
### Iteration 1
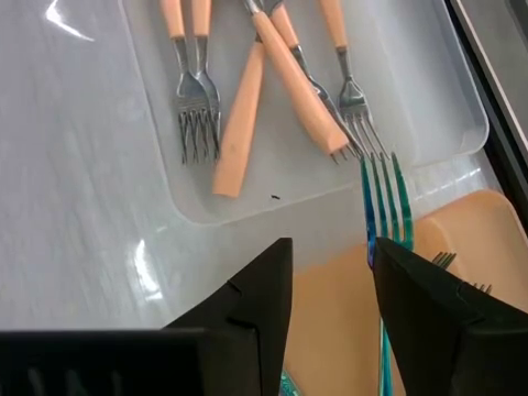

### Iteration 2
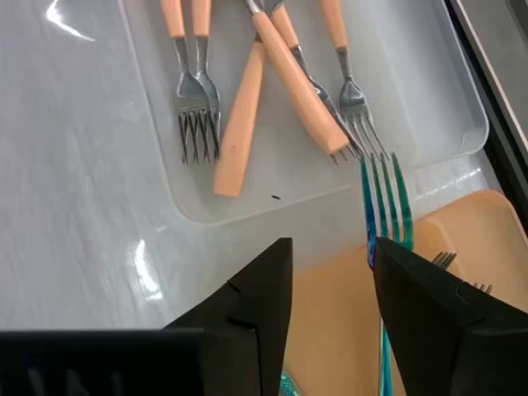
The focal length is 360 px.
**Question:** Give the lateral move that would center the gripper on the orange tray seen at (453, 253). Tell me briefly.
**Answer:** Best guess: 9.5 cm to the right.

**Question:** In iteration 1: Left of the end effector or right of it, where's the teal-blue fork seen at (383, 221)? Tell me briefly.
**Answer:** Right, I think.

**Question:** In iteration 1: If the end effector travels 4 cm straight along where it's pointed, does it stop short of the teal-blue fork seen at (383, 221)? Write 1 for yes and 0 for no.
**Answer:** 1

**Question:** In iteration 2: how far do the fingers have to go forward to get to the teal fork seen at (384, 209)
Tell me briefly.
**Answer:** Roughly 8.2 cm.

